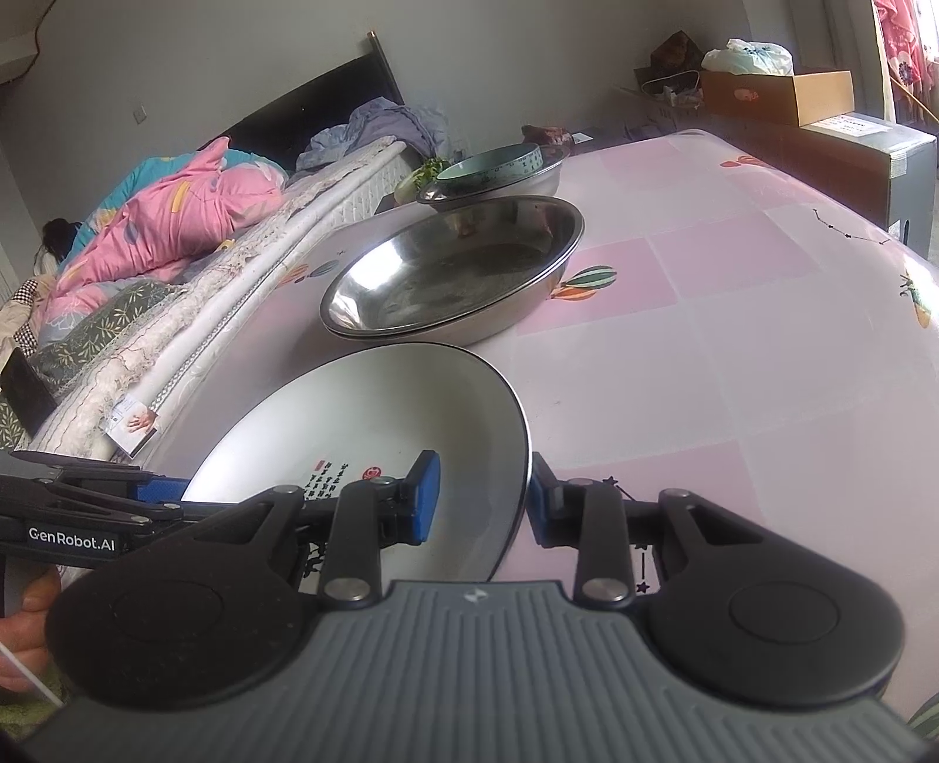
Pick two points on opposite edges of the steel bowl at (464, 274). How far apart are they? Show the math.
Real span ≈ 17.6 cm
Edge pixels: (329, 330), (583, 226)
Apparent span = √((583 - 329)² + (330 - 226)²) = 274 px
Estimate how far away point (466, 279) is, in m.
0.332
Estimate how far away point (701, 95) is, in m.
1.230
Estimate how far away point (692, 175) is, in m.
0.374
